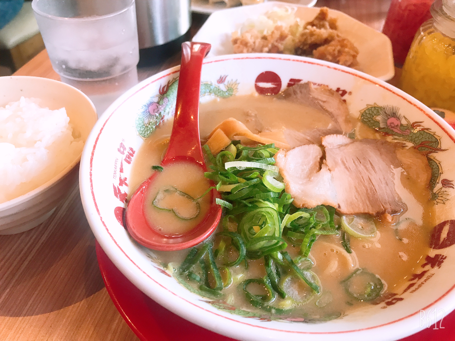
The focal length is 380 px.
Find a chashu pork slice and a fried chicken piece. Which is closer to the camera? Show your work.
Chashu pork slice: at (364, 175), depth ≈ 26.3 cm
Fried chicken piece: at (260, 41), depth ≈ 36.3 cm
Depths: 26.3 < 36.3
Closer: chashu pork slice
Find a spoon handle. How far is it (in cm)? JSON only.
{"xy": [188, 105], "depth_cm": 26.9}
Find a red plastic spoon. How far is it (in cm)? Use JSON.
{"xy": [180, 154], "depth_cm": 25.2}
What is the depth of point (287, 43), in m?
0.376
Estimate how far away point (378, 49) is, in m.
0.364
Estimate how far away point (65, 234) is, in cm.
24.1
